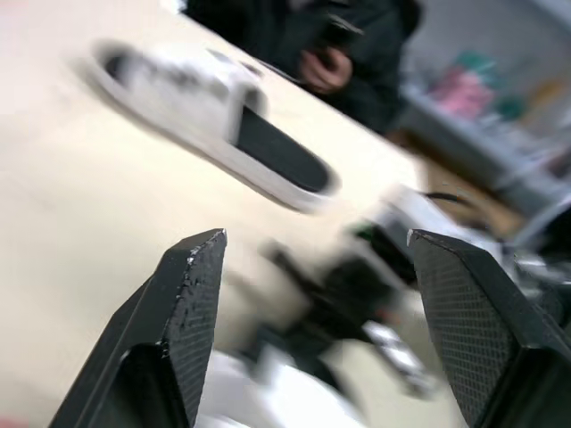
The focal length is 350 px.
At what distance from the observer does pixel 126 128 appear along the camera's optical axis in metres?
0.33

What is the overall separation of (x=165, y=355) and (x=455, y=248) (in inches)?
2.54

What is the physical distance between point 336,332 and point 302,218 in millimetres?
170

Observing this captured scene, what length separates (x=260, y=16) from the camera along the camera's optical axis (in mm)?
885

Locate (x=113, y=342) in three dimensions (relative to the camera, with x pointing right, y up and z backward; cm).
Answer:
(-2.9, -2.2, -6.0)

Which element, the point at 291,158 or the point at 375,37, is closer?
the point at 291,158

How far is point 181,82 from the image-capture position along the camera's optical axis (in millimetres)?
319

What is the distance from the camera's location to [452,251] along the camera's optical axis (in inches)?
3.15

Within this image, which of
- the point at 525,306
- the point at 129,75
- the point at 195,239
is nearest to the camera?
the point at 525,306

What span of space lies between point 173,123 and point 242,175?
3.15 inches

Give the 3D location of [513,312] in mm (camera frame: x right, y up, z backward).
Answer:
(41, -17, -62)

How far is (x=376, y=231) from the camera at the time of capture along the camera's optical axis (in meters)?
0.19

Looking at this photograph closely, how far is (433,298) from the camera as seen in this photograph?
0.09 m

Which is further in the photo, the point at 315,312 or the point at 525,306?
the point at 315,312

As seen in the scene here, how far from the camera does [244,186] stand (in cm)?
35.3

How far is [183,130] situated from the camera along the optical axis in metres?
0.33

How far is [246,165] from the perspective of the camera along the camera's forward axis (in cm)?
34.1

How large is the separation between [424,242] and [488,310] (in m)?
0.03

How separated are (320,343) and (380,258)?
0.198 feet

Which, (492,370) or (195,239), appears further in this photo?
(195,239)

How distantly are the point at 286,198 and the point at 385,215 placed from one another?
183mm

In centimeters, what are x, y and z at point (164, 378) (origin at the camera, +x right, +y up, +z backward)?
(-2.1, -2.8, -6.0)

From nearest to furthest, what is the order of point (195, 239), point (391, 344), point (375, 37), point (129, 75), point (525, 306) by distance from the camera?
point (525, 306), point (195, 239), point (391, 344), point (129, 75), point (375, 37)
